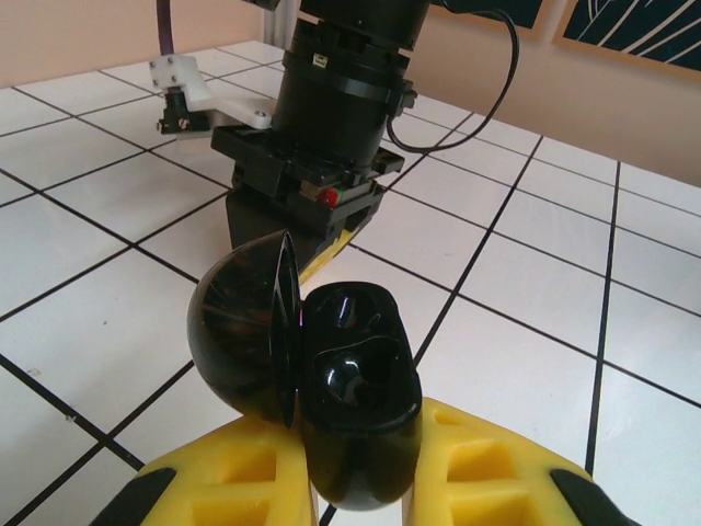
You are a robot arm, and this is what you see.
Does the open charging case seen at <352, 367> appear closer to the camera than point <693, 429> in this picture?
(A) Yes
(B) No
-> A
Which is at a greater distance from the camera, point <570, 221> or point <262, 272>?
(A) point <570, 221>
(B) point <262, 272>
-> A
what is distance of point <525, 139> to the camera
(A) 332 mm
(B) 564 mm
(C) 115 mm
(D) 196 mm
-> B
